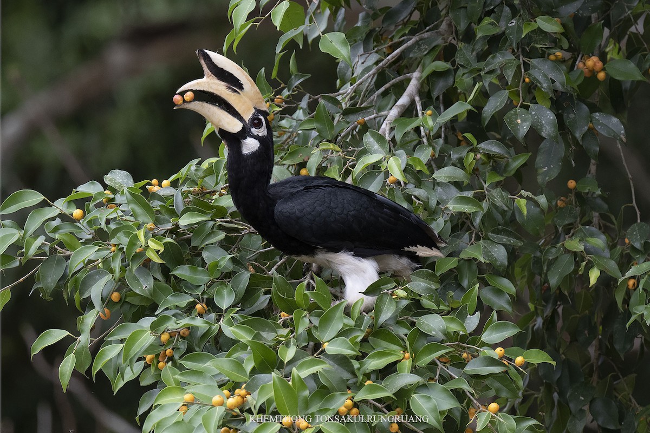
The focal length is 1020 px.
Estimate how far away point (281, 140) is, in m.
1.725
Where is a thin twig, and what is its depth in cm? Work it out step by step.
Position in the image: (387, 61)
Edges: (344, 94), (435, 32)
Size in pixels = √((435 - 344)² + (94 - 32)²) = 110 px
True size ≈ 18.0 cm
Depth = focal length · true size / size in pixels = 1020 · 18.0 / 110 = 166.9 cm
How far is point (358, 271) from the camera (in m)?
1.548
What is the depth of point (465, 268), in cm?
145.9
